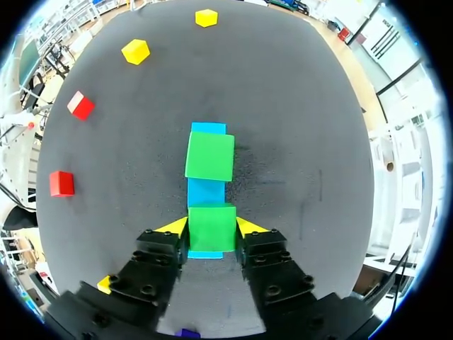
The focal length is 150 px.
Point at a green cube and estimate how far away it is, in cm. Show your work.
Location: (209, 150)
Opposite edges: (187, 154), (233, 158)
Span in the image = sqrt((233 - 187)^2 + (158 - 154)^2) = 46 px
Physical span: about 2.9 cm
Distance from the camera = focal length * physical span / span in the image = 150 * 2.9 / 46 = 9.5 cm
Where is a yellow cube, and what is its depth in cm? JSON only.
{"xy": [136, 51], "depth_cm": 15.0}
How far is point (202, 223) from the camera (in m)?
0.089
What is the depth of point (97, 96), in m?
0.158
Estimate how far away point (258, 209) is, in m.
0.147
